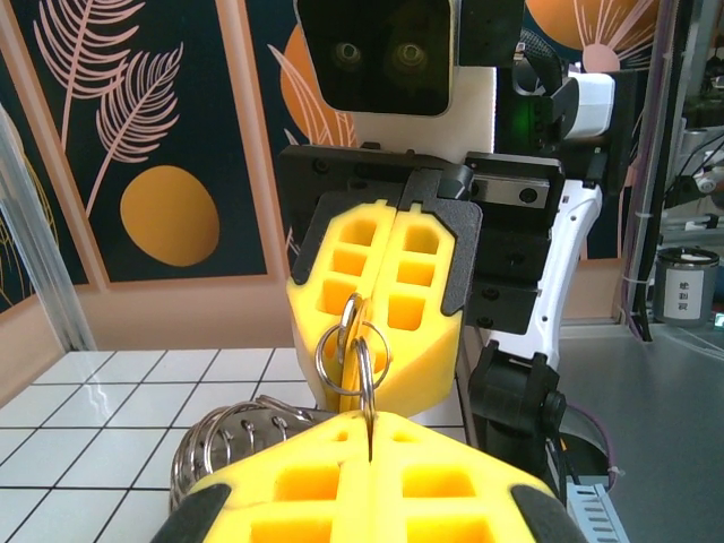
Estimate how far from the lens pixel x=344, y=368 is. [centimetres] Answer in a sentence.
In this image, the depth of pixel x=344, y=368 is roughly 11.2cm.
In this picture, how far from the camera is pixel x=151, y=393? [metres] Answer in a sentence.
Along the camera's viewing axis, pixel x=151, y=393 is 0.689m out.
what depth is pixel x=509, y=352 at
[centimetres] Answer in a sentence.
Measured from the camera, pixel x=509, y=352 is 44.3cm away.
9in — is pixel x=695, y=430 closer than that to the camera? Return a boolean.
false
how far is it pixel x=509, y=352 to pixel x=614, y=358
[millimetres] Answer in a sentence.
Pixel x=509, y=352 and pixel x=614, y=358 are 326mm apart.
